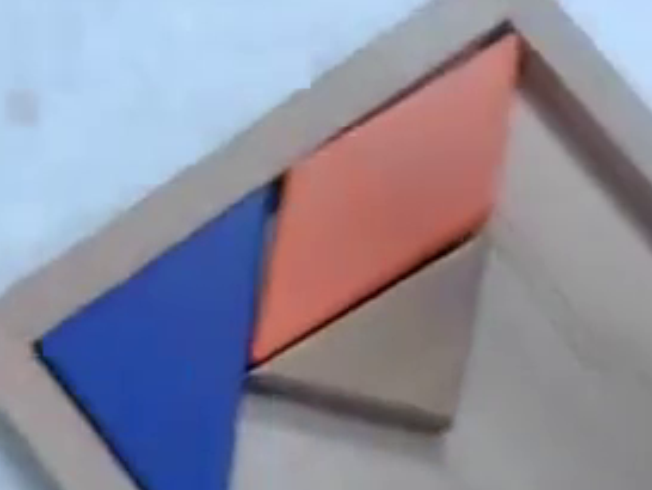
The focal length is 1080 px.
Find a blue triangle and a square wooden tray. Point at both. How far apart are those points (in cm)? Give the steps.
Blue triangle: pixel (165, 359), depth ≈ 17.5 cm
Square wooden tray: pixel (591, 464), depth ≈ 17.8 cm
Gap in the image plane ≈ 7.2 cm
Depth gap = 17.8 - 17.5 = 0.3 cm
Distance = √(gap in the image plane² + depth gap²) = √(7.2² + 0.3²) = 7.2 cm
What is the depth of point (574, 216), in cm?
18.4
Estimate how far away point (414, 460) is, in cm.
17.8
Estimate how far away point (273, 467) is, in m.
0.177
